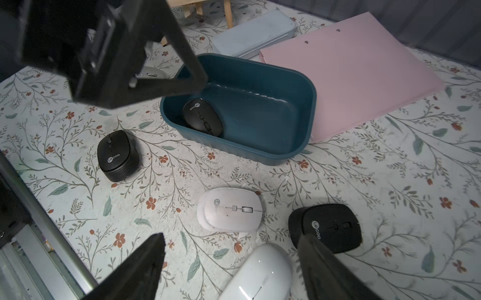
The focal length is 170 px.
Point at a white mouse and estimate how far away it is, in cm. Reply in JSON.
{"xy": [229, 207], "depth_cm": 24.6}
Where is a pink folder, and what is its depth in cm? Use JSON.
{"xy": [366, 74], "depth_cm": 35.9}
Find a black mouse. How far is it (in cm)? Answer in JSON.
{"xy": [117, 154], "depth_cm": 28.5}
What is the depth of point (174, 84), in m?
0.12
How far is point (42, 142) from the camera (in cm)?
33.8
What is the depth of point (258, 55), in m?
0.41
